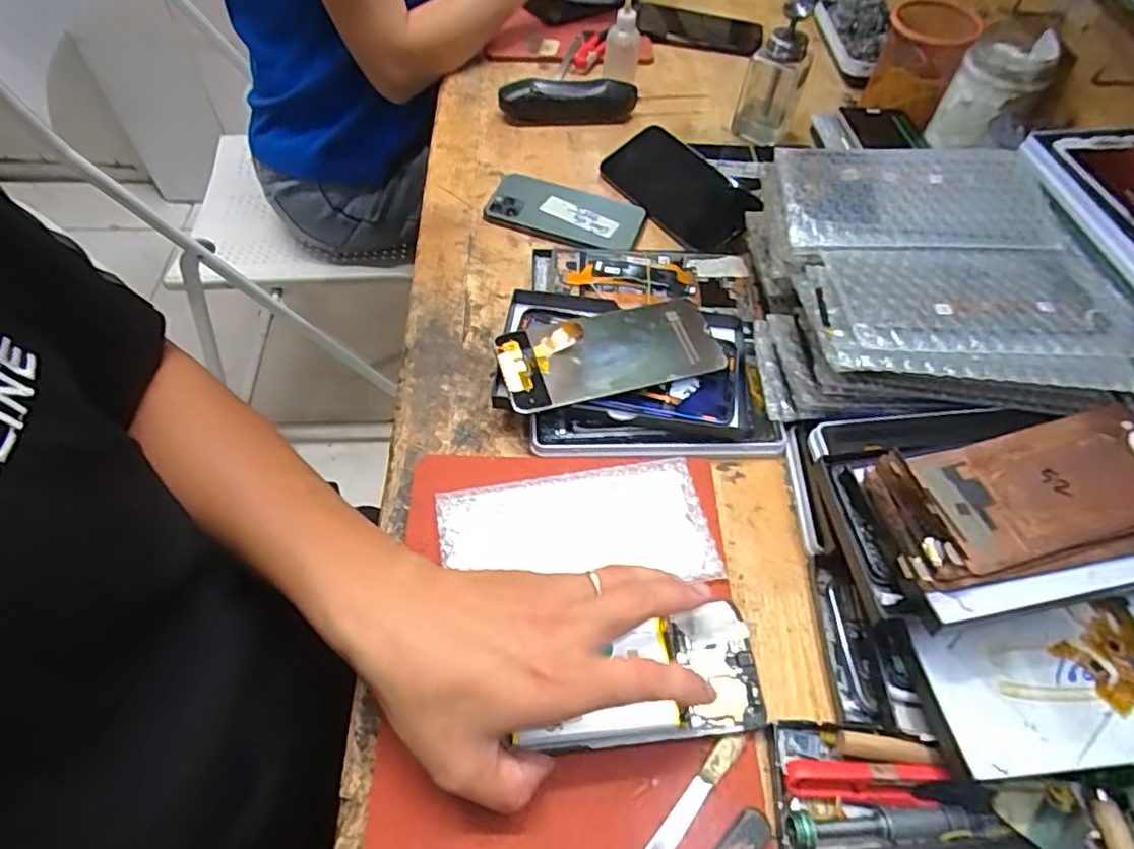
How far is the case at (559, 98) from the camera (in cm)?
65.4
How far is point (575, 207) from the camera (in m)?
0.571
